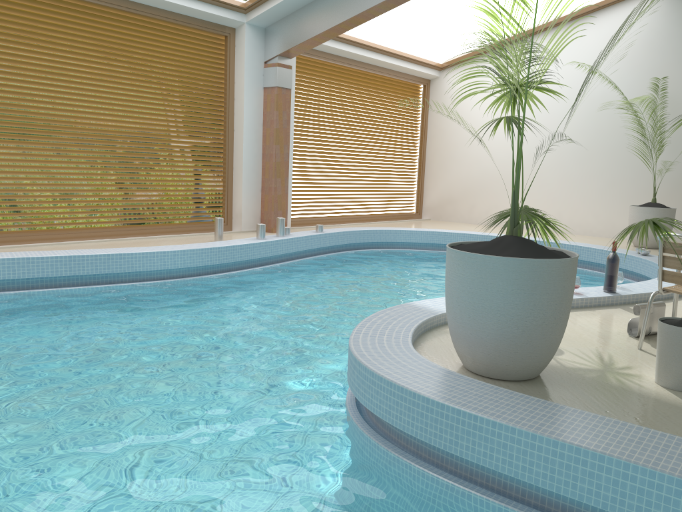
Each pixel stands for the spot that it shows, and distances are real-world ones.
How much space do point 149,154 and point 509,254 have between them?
647 cm

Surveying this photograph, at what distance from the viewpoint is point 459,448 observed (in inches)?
95.2

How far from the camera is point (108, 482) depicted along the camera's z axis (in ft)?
7.74

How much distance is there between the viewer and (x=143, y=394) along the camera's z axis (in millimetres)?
3266

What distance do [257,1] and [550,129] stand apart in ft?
19.7

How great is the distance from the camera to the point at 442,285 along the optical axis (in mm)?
6856

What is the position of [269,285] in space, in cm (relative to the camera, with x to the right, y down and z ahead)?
(-77, 32, 639)

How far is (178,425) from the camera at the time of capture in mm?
2902

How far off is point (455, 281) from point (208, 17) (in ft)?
22.1

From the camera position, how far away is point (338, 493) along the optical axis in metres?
2.35

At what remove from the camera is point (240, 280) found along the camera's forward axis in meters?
6.61

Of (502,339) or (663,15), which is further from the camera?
(663,15)

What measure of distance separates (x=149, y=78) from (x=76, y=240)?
245 cm

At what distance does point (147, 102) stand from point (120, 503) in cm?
681

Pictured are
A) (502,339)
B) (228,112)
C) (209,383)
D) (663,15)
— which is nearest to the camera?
(502,339)

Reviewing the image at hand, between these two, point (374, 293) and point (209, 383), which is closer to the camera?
point (209, 383)

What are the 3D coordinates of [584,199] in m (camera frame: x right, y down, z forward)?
(4.47, -1.05, 10.85)

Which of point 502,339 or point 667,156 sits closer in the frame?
point 502,339

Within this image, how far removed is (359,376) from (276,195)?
639 cm

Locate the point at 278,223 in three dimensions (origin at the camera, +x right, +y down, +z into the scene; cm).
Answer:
(-84, -43, 794)

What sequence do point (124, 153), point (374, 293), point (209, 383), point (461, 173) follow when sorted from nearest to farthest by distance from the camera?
point (209, 383), point (374, 293), point (124, 153), point (461, 173)

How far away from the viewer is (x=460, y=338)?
3.00 meters

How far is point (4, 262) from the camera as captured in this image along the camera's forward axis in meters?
5.46
